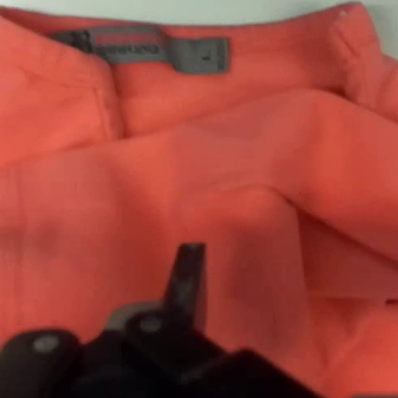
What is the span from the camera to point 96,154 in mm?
194

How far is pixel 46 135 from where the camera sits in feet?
0.676

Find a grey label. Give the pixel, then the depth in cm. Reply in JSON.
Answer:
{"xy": [201, 56], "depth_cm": 21.6}

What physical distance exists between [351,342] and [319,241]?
3.4 cm

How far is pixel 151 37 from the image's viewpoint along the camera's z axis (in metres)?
0.216

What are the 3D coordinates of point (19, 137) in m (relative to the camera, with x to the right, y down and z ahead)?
(-0.060, -0.021, 0.206)

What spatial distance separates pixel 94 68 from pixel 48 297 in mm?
80

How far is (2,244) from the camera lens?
0.181 meters

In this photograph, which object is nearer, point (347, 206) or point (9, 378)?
point (9, 378)

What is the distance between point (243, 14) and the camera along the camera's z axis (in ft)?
0.724

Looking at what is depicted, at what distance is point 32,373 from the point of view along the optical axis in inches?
4.06

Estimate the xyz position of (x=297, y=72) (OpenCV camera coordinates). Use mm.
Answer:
(35, -45, 211)

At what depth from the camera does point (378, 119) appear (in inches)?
7.36

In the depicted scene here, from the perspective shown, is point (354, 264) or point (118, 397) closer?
point (118, 397)

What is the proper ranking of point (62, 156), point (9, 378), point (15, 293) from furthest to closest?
point (62, 156)
point (15, 293)
point (9, 378)

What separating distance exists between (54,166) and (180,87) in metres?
0.054

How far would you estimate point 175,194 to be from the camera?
0.604 ft

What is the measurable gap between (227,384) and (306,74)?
5.64 inches
